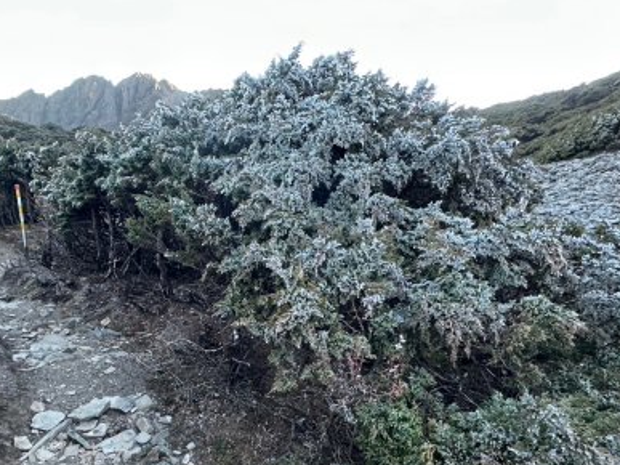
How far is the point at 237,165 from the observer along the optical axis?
5034mm

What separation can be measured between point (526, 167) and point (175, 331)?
15.8 feet

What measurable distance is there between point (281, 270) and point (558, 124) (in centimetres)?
2389

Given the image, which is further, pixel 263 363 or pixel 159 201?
pixel 159 201

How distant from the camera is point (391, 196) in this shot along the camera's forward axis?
195 inches

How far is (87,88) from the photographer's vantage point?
43.4 meters

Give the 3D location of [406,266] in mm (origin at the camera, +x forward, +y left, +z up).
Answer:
(3981, -853, -326)

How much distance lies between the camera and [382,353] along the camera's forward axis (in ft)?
11.0

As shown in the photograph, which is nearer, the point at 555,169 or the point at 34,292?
the point at 34,292

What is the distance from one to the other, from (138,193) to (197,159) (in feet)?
3.68

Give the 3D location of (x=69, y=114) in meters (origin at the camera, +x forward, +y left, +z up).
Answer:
(42.21, 24.08, 11.67)

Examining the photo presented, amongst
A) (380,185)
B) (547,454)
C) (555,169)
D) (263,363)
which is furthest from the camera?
(555,169)

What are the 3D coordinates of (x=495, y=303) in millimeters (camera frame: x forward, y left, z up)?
(3546, -1465, -583)

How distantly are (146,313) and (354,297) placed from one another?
10.5ft

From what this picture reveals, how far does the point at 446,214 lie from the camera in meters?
4.79

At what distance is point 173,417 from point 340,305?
1.82m

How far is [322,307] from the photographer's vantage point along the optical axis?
336 centimetres

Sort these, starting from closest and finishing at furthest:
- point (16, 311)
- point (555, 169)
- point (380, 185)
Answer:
point (380, 185) → point (16, 311) → point (555, 169)

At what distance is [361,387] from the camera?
117 inches

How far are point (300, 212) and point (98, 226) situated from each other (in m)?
3.87

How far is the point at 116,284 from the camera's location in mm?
6049

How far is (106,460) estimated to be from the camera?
3.14 meters
